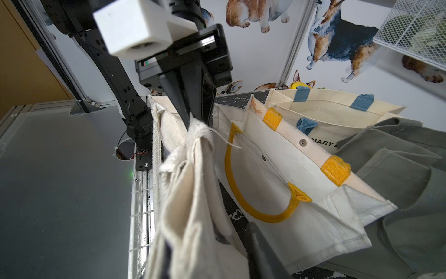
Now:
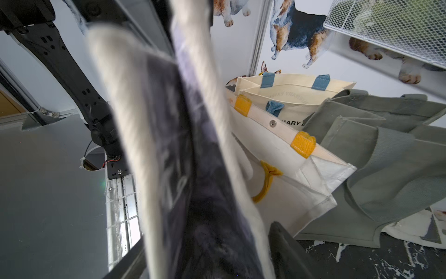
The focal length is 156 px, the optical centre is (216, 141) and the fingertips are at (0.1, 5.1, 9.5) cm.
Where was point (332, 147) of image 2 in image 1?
[370, 178]
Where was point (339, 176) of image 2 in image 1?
[374, 212]
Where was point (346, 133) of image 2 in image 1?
[390, 167]
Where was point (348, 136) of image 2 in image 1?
[391, 170]
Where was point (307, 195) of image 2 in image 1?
[336, 227]
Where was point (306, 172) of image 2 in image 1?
[336, 201]
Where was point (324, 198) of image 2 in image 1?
[357, 236]
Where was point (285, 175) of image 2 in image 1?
[313, 202]
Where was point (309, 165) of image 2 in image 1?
[341, 194]
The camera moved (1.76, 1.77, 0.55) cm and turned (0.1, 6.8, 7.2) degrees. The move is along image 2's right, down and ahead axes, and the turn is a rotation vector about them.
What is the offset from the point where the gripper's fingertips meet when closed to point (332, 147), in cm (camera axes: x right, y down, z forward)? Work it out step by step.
Same point in image 1: (370, 178)
Lens distortion: small, but non-square pixels can throw off triangulation
Depth ≈ 26.5 cm
Right of the camera ≈ 19.8 cm
Down from the camera ≈ 0.9 cm
From the fingertips = (right, down, depth) − fingertips = (19.8, 0.9, 26.5) − (0.1, 5.1, 9.5) = (19.7, -4.2, 17.0) cm
Is that point where the fingertips would close? no
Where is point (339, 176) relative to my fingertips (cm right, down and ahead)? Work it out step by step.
Same point in image 1: (374, 212)
Lens distortion: small, but non-square pixels can throw off triangulation
Depth ≈ 25.1 cm
Right of the camera ≈ 19.8 cm
Down from the camera ≈ 5.3 cm
From the fingertips = (right, down, depth) − fingertips = (19.8, 5.3, 25.1) − (0.1, 5.1, 9.5) = (19.7, 0.2, 15.6) cm
Is that point where the fingertips would close? no
